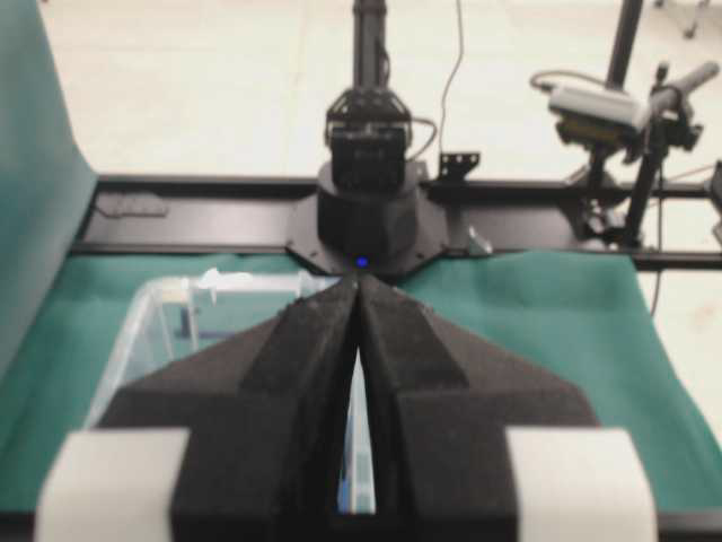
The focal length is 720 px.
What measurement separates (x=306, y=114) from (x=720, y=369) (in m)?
1.926

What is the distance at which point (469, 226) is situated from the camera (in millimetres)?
919

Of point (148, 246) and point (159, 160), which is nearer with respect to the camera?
point (148, 246)

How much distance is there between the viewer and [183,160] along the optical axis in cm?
236.1

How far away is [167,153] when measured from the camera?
239.9 centimetres

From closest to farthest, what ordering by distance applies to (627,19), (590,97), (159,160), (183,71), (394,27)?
(590,97), (627,19), (159,160), (183,71), (394,27)

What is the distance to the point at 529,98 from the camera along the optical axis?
2.825 meters

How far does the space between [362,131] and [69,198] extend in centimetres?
38.2

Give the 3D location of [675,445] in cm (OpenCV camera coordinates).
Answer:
(29.7, 16.3, 65.0)

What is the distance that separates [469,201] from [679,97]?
282mm

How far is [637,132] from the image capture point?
0.601 meters

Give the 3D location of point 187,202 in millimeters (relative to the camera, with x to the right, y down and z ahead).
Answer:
(-216, -86, 965)

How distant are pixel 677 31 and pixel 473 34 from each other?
1.012 m

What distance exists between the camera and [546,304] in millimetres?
801

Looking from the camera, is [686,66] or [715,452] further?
[686,66]

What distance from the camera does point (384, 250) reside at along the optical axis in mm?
837

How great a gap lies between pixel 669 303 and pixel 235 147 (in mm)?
1676

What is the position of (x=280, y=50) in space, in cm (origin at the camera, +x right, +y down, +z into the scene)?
(-29.5, -93.5, 310.6)

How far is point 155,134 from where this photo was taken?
249.8 cm

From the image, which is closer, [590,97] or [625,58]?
[590,97]

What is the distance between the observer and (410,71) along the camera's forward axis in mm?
3063

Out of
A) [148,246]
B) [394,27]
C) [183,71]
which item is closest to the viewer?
[148,246]

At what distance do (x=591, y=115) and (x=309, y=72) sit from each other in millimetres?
2437
